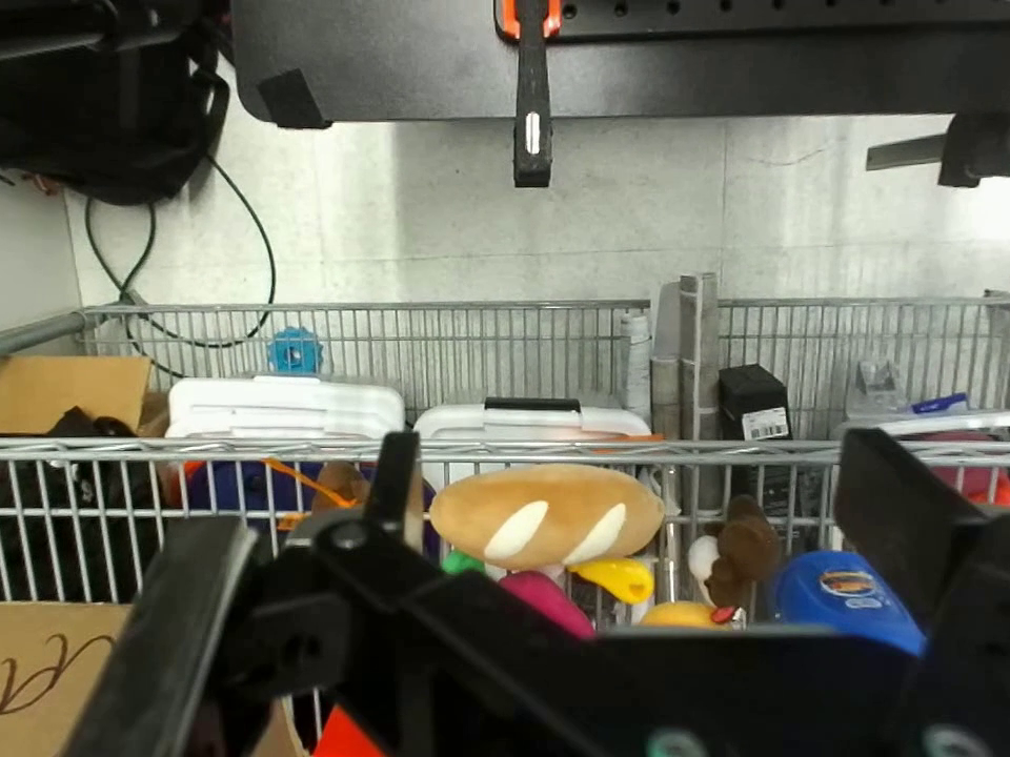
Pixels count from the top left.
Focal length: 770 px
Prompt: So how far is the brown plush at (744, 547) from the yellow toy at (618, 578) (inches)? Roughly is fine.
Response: Taking depth into account, the brown plush at (744, 547) and the yellow toy at (618, 578) are 3 inches apart.

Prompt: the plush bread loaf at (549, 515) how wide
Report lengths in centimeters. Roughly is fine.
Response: Width-wise, the plush bread loaf at (549, 515) comes in at 6 centimeters.

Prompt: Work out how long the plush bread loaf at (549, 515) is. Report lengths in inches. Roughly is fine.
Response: Measured along its longest side, the plush bread loaf at (549, 515) is about 5 inches.

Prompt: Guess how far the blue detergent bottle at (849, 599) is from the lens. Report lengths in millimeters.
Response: The blue detergent bottle at (849, 599) lies at roughly 442 millimeters from the camera.

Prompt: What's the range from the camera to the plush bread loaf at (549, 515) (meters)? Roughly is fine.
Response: The distance between the lens and the plush bread loaf at (549, 515) is 0.45 meters.

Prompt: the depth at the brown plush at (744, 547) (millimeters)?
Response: Looking through the camera, the brown plush at (744, 547) is about 457 millimeters away.

